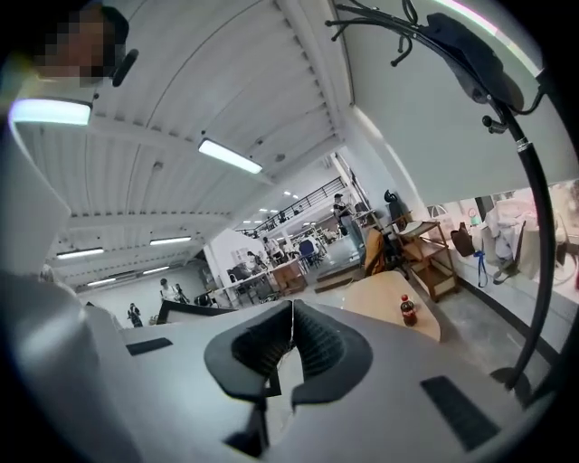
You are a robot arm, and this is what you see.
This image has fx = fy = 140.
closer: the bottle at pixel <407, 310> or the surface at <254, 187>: the bottle at pixel <407, 310>
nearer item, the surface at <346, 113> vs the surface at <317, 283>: the surface at <346, 113>
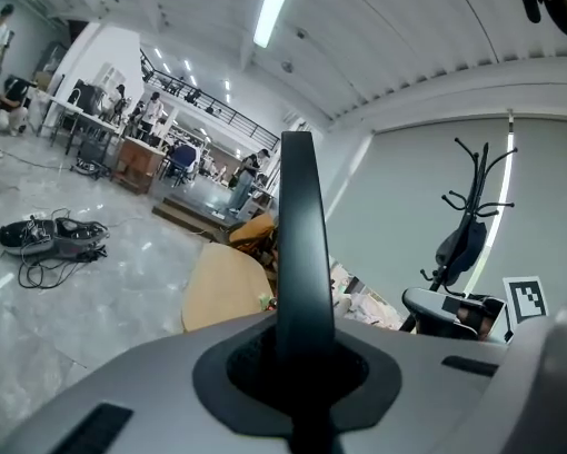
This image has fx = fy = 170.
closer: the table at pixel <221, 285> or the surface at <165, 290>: the table at pixel <221, 285>
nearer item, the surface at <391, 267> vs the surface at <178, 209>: the surface at <391, 267>
